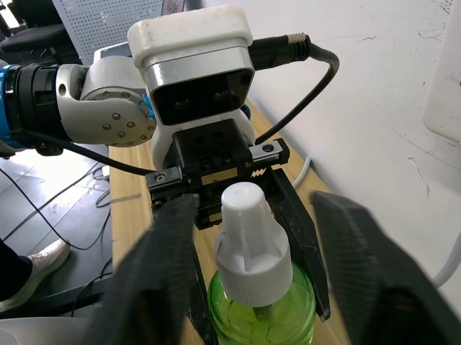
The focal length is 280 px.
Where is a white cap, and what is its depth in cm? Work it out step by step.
Location: (252, 247)
Edges: (238, 182), (263, 305)
Size in the image = sqrt((263 - 238)^2 + (305 - 182)^2) = 126 px
True size ≈ 4.6 cm
Depth = focal length * true size / size in the image = 280 * 4.6 / 126 = 10.2 cm
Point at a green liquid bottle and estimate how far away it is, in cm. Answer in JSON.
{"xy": [261, 300], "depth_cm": 10.2}
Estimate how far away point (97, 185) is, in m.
1.328
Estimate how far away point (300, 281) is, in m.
0.117
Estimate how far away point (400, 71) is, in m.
0.244
